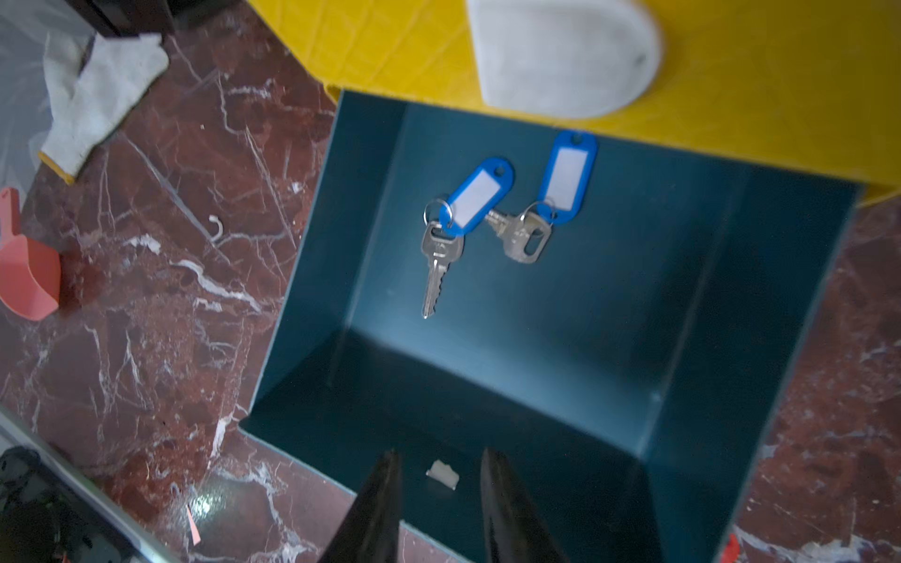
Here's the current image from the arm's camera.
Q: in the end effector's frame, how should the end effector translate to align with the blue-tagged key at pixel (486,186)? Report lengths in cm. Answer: right: 2.6, up: 5.2
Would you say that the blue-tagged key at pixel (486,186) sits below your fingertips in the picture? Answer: no
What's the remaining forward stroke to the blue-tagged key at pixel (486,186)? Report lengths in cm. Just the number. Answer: 12.7
